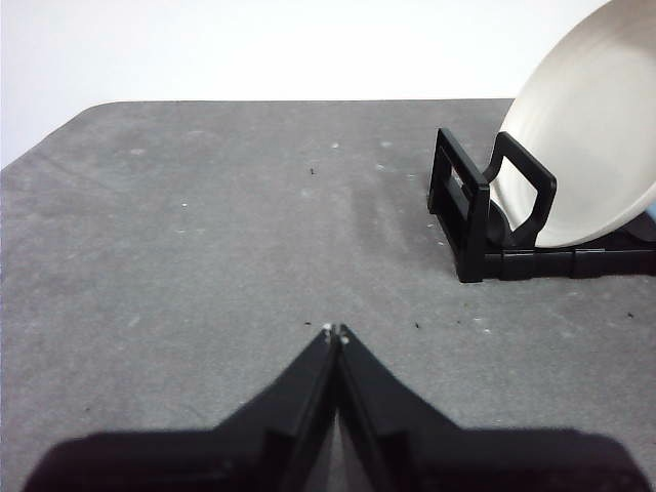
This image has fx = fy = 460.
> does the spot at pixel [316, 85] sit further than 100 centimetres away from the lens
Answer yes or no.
no
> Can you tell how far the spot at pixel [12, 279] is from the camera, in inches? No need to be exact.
about 14 inches
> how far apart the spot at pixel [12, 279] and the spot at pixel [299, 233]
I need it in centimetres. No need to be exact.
about 22 centimetres
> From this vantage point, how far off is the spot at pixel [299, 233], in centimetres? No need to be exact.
about 40 centimetres
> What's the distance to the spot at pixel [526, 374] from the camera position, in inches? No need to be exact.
about 11 inches
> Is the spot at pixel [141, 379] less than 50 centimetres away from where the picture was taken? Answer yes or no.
yes
